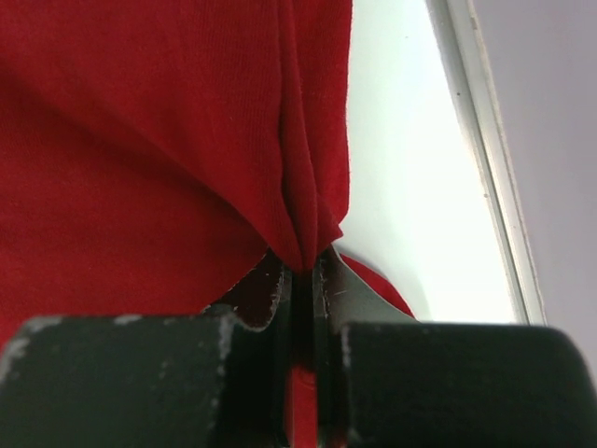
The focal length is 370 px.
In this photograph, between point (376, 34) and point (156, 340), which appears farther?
point (376, 34)

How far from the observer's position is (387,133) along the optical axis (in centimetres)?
21.0

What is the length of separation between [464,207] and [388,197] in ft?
0.161

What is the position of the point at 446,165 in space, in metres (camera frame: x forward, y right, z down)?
(0.219, 0.086, -0.045)

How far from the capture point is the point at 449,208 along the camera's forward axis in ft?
0.731

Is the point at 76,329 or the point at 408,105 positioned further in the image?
the point at 408,105

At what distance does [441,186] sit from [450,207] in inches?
0.56

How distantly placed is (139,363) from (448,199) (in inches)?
8.54

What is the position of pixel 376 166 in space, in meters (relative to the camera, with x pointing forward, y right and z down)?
(0.211, 0.043, -0.042)

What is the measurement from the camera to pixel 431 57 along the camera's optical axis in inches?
8.03

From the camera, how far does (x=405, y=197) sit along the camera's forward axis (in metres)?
0.217

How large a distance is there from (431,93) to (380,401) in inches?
8.45

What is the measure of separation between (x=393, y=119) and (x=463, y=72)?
0.154ft

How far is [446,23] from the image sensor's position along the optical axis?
0.646ft

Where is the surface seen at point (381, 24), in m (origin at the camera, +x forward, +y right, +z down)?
(0.197, 0.043, -0.118)

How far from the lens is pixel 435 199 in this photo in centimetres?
22.1

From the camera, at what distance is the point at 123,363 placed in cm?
3.5

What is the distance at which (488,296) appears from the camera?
0.777 feet

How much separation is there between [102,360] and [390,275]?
20.2cm

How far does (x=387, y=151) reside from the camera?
211 mm
